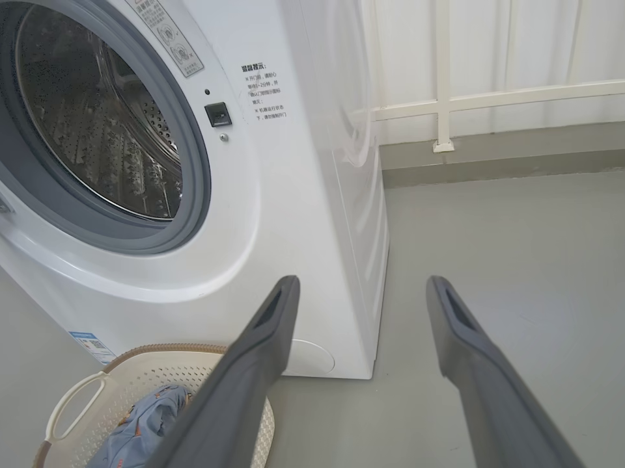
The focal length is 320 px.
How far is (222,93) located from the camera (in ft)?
1.034

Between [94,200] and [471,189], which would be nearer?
[94,200]

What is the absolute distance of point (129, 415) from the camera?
0.525 m

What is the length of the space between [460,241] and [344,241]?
1.639 feet

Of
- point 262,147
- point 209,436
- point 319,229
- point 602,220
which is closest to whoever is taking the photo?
point 209,436

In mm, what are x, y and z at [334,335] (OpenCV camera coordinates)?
(34, 148, 466)

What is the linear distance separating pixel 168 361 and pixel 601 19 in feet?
4.330

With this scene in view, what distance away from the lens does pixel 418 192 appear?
99.6 cm

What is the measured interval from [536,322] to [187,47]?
0.657 meters

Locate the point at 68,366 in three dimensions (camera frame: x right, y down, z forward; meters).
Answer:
(-0.547, 0.300, 0.774)

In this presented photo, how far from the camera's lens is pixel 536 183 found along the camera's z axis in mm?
876

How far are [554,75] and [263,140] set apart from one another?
3.364 ft

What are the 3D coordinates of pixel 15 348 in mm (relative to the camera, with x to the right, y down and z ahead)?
(-757, 292, 882)

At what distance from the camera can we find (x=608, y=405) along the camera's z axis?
40.0 centimetres

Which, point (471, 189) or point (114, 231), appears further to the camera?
point (471, 189)

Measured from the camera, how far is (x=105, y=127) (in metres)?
0.647

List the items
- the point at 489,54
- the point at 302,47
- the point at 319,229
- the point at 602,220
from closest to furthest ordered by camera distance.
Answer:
the point at 302,47 → the point at 319,229 → the point at 602,220 → the point at 489,54

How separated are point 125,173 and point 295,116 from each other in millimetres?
467

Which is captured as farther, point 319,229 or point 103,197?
point 103,197

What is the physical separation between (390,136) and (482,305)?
2.397ft

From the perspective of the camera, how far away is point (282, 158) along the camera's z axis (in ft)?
1.043

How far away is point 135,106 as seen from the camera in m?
0.704

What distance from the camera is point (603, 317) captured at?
0.502m
